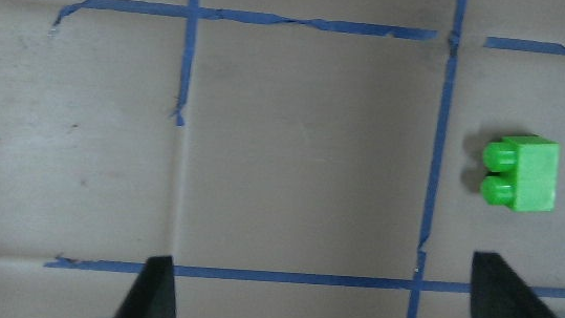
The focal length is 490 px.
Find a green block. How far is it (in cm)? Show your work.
Pixel: (523, 163)
Endpoints: (517, 211), (522, 137)
Apparent span = sqrt((522 - 517)^2 + (211 - 137)^2) = 74 px
True span ≈ 6.6 cm
Depth = focal length * true span / apparent span = 490 * 6.6 / 74 = 43.7 cm
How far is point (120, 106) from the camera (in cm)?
43.5
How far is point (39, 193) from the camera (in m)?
0.441
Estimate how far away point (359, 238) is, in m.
0.465
